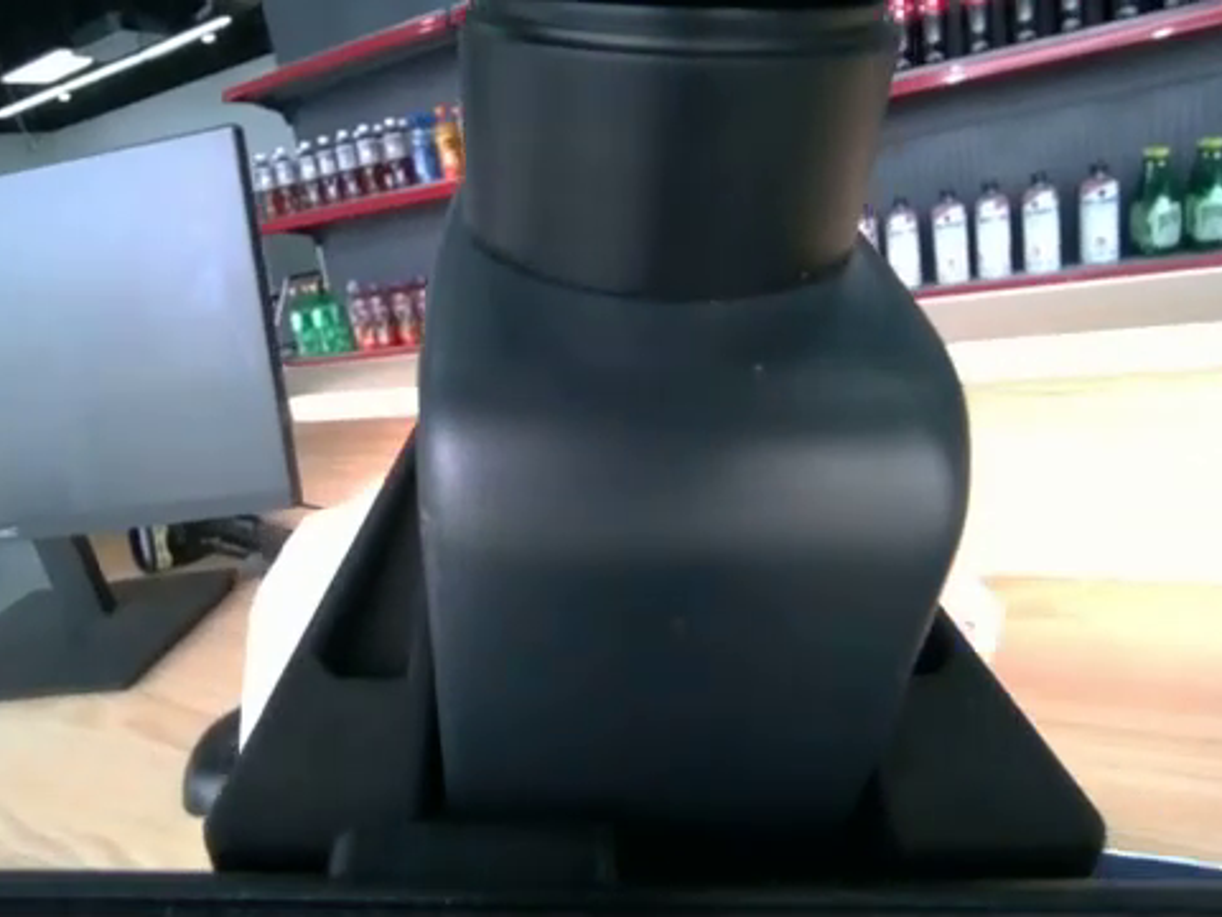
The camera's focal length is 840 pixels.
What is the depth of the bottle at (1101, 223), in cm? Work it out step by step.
True size: about 17.8 cm
Opposite edges: (1101, 164), (1101, 263)
Size in pixels = 263 - 164 = 99 px
Distance from the camera = focal length * true size / size in pixels = 840 * 17.8 / 99 = 151.0 cm
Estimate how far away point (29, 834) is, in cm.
48.8
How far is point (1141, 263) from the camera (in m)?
1.50
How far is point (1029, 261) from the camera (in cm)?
159.0
